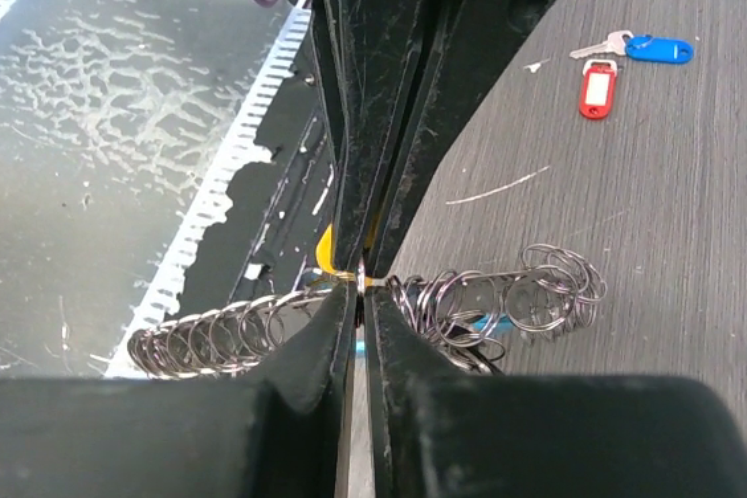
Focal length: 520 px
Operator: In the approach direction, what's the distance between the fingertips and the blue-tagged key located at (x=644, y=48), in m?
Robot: Close to 0.29 meters.
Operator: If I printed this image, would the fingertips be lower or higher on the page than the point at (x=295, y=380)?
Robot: In the image, the fingertips appear higher than the point at (x=295, y=380).
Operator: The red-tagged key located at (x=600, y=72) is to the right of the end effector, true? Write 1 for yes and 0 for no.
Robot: 1
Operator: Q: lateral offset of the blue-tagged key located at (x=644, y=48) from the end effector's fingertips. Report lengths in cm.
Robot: I'd say 22 centimeters right.
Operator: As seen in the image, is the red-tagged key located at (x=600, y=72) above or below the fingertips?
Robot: The red-tagged key located at (x=600, y=72) appears above the fingertips in the image.
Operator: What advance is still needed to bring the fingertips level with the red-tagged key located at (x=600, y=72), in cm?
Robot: I'd say 27 centimeters.
